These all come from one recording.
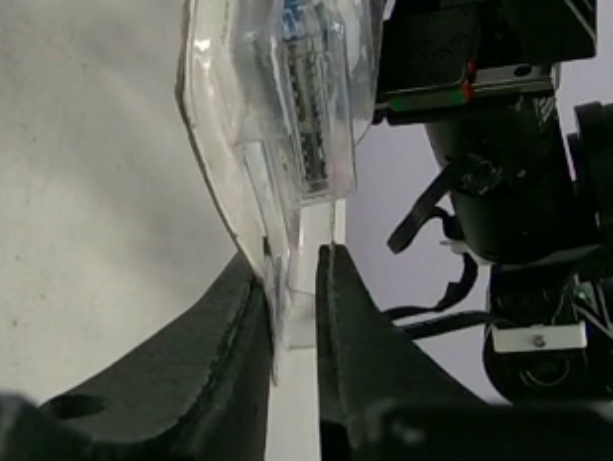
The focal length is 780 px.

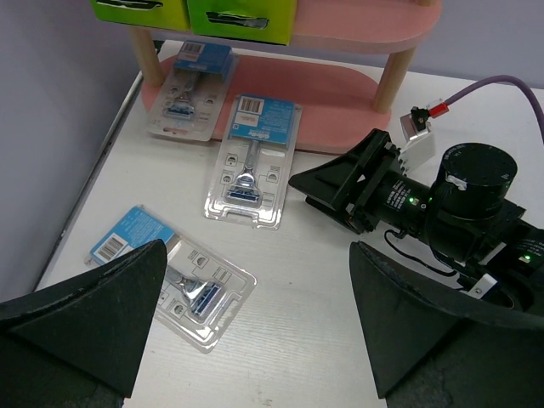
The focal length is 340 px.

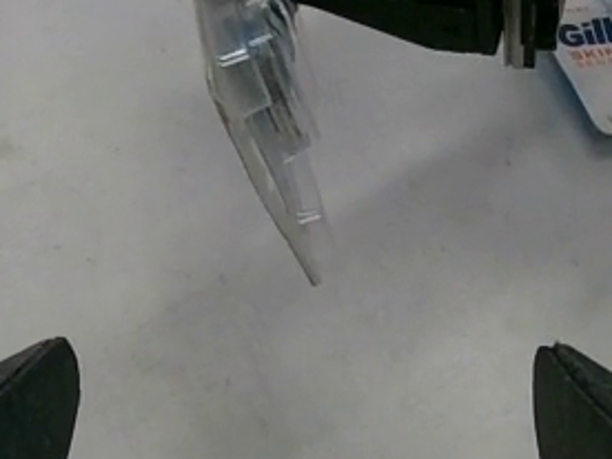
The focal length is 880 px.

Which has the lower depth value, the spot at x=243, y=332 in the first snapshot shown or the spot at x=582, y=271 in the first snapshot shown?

The spot at x=243, y=332 in the first snapshot shown, it seems.

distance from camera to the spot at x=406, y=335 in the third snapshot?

The depth is 0.427 m.

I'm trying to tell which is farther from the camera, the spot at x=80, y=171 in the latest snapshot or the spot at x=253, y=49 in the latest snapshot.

the spot at x=80, y=171 in the latest snapshot

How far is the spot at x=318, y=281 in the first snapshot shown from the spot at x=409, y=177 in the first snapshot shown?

Estimated: 0.848 m.

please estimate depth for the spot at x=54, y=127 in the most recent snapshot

It's 0.465 m away.

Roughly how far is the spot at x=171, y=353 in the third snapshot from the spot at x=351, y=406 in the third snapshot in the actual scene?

Close to 0.087 m.

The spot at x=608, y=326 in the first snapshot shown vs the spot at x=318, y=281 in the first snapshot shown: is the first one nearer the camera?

no

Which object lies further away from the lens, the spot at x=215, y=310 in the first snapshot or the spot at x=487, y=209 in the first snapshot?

The spot at x=487, y=209 in the first snapshot is the farther one.

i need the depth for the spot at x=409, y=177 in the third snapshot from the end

It's about 0.957 m away.

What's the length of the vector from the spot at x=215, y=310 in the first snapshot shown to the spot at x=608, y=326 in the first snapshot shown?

Straight line: 0.288 m.

